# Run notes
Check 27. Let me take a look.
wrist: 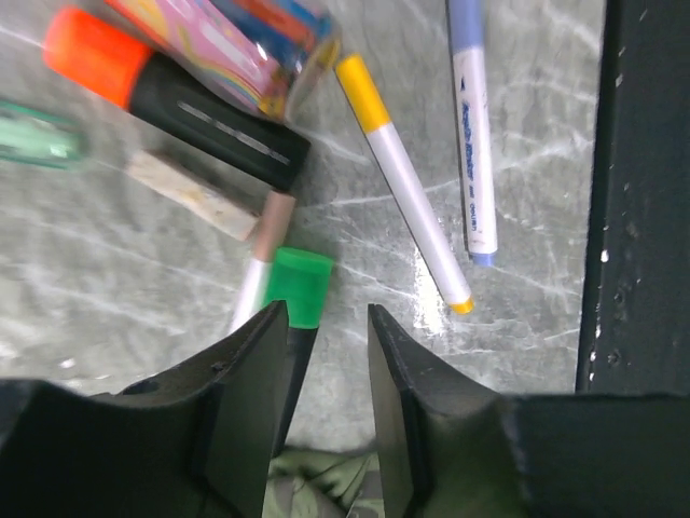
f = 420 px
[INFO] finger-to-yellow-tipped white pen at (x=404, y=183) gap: 70 millimeters
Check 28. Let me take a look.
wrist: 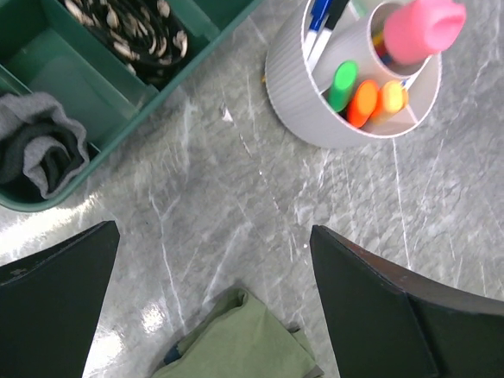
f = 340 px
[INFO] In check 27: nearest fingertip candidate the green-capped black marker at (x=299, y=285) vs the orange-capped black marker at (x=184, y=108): the green-capped black marker
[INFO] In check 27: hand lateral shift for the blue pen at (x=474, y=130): right by 60 millimeters
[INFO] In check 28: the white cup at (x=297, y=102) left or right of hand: right
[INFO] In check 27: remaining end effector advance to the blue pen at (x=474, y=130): 75 millimeters
